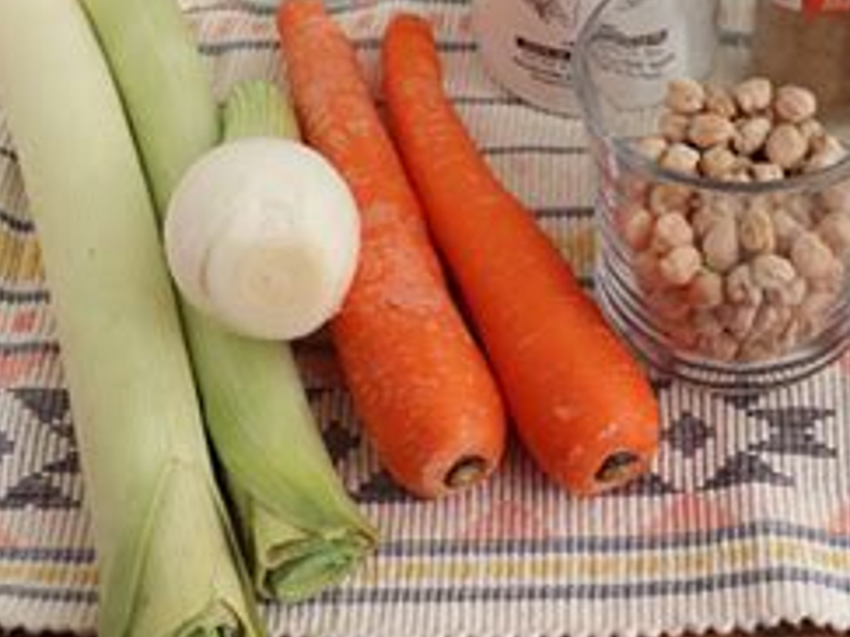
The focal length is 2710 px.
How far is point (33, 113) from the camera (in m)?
0.865
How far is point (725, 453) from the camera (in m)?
0.819
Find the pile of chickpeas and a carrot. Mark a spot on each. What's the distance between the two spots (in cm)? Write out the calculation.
Pile of chickpeas: at (739, 232), depth ~ 80.2 cm
Carrot: at (393, 281), depth ~ 82.4 cm
Gap in the image plane ~ 10.6 cm
Depth gap = 82.4 - 80.2 = 2.2 cm
Straight-line distance = sqrt(gap in the image plane**2 + depth gap**2) = sqrt(10.6**2 + 2.2**2) = 10.8 cm
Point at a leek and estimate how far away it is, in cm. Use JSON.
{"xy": [169, 141], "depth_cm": 85.9}
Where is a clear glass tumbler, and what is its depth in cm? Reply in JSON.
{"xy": [767, 215], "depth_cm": 80.3}
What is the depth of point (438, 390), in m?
0.793
